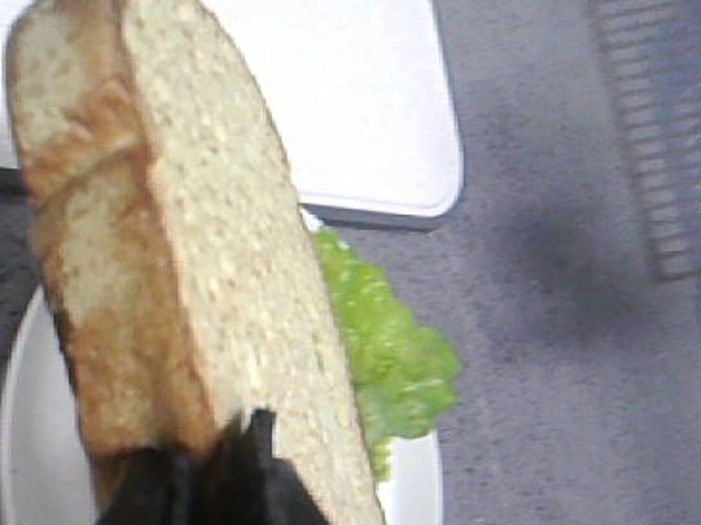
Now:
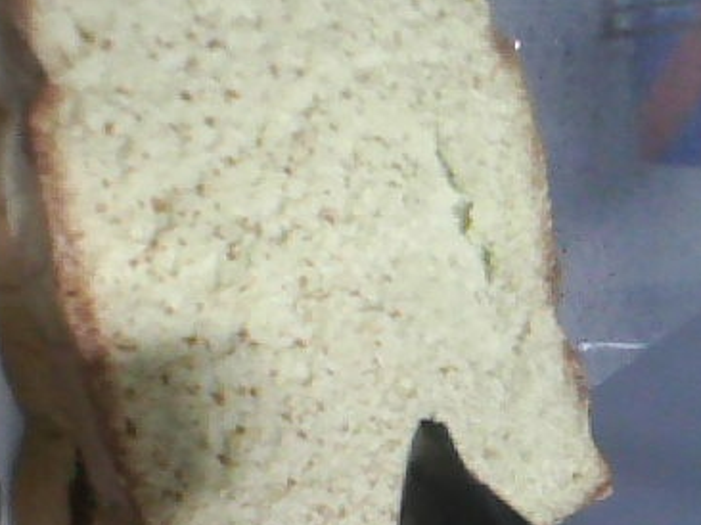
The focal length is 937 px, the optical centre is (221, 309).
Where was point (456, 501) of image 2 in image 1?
on the gripper
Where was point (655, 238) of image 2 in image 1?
out of view
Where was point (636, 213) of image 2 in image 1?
[685, 429]
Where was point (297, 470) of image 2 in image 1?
out of view
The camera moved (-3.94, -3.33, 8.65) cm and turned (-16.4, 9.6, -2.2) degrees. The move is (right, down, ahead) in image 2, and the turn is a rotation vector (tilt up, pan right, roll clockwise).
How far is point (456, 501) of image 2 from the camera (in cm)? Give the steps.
Match in image 1: it moves with the camera, so can't triangulate
Depth by eye ≈ 10.2 cm
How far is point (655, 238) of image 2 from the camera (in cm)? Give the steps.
Match in image 1: out of view, so can't triangulate
Depth by eye ≈ 48.0 cm
